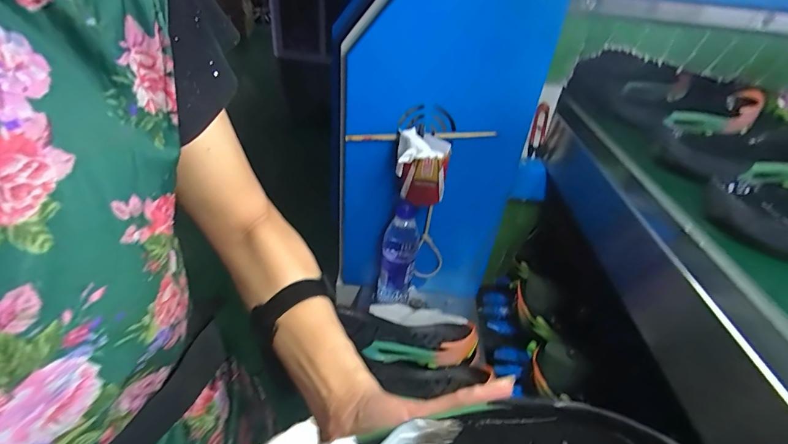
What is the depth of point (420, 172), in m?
0.545
